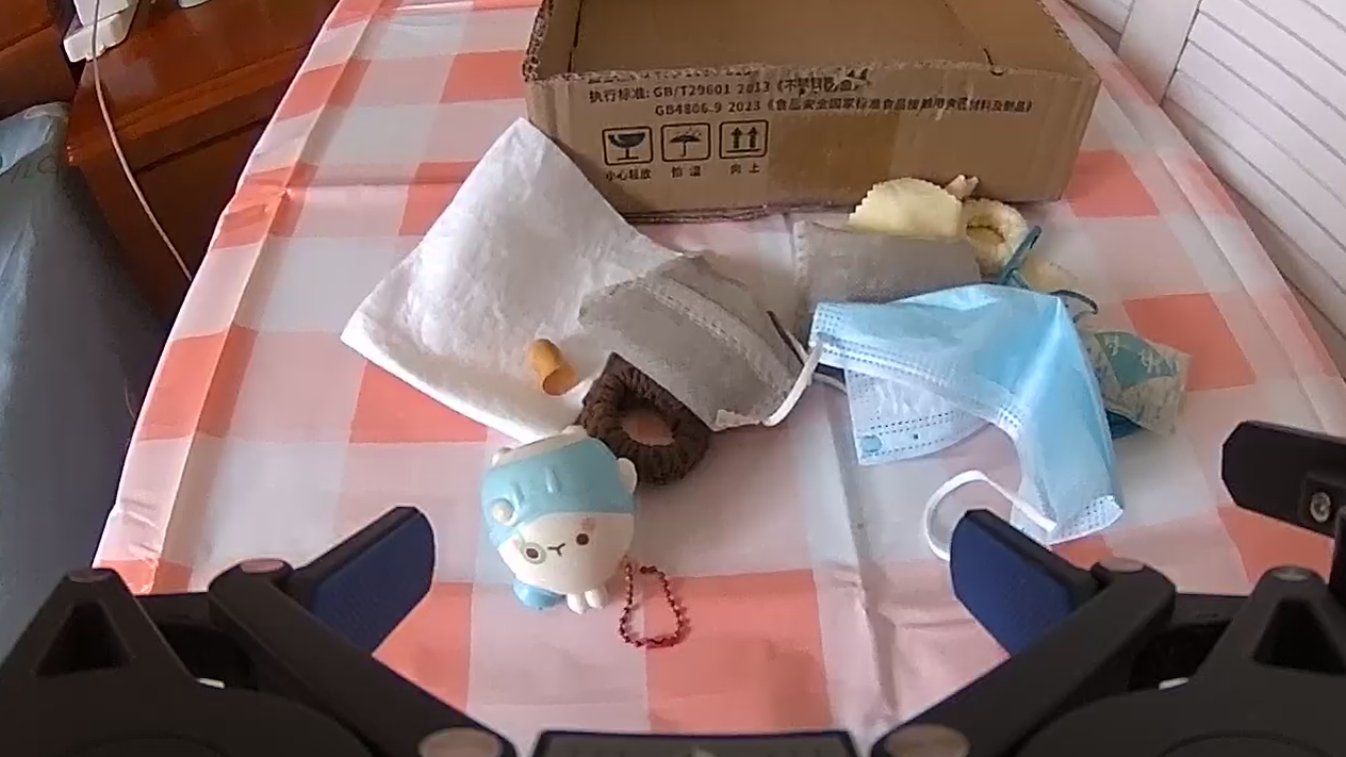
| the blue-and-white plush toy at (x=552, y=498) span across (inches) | 1.7 |
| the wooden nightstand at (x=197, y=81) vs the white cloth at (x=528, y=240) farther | wooden nightstand |
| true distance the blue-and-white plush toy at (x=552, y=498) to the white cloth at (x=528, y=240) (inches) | 5.0 |
